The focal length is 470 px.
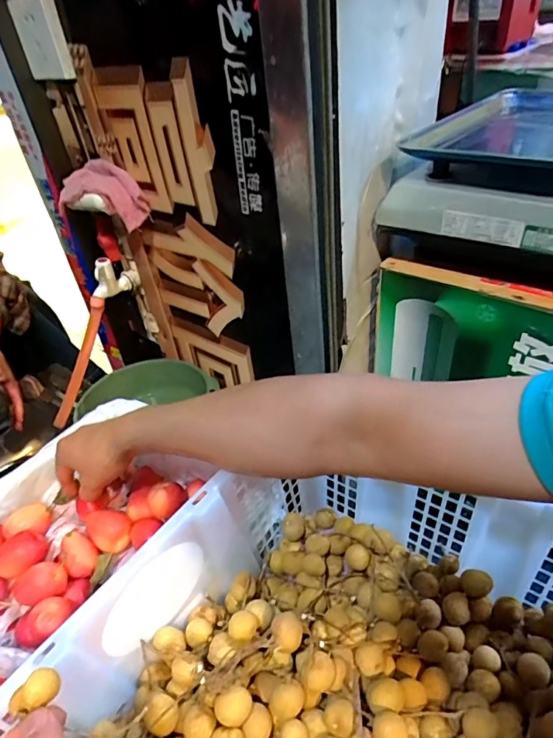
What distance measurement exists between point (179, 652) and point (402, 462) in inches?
10.05

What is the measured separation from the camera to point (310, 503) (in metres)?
0.554

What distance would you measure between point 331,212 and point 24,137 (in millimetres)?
561

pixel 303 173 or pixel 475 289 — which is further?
pixel 475 289

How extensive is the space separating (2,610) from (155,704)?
225 millimetres

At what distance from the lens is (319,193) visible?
1.620 feet

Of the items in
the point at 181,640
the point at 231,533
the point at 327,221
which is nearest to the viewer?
the point at 181,640

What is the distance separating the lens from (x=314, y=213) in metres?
0.498

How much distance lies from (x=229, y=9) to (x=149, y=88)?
0.543 feet

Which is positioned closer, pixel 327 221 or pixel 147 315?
pixel 327 221

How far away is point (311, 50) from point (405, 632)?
518 mm

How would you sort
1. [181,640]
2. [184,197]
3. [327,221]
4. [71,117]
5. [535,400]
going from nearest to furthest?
[535,400] → [181,640] → [327,221] → [184,197] → [71,117]

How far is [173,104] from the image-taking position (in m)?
0.596

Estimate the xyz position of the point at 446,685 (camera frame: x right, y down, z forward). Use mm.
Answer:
(142, 265, 374)

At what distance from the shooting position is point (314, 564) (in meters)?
0.466

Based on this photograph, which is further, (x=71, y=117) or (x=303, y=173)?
(x=71, y=117)

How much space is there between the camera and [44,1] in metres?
0.645

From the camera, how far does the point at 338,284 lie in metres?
0.564

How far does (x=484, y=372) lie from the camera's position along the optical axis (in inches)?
22.96

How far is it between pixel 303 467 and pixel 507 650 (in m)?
0.244

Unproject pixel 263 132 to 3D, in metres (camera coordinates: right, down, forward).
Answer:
(-0.013, -0.241, 0.505)

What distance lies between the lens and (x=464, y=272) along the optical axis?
0.571 meters

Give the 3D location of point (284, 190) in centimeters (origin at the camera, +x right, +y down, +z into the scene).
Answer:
(0.9, -18.2, 50.1)
